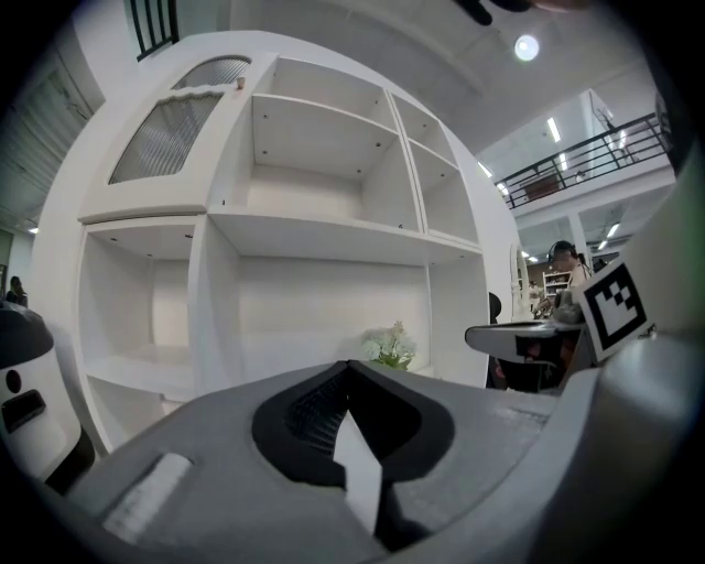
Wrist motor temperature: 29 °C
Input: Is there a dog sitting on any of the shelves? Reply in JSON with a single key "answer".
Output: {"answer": "no"}
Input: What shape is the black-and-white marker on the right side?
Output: The marker is square.
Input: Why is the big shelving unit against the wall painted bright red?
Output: The shelving unit is actually white, not red.
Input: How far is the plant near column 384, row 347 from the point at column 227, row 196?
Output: 45.3 centimeters
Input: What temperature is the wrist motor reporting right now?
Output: 29 °C
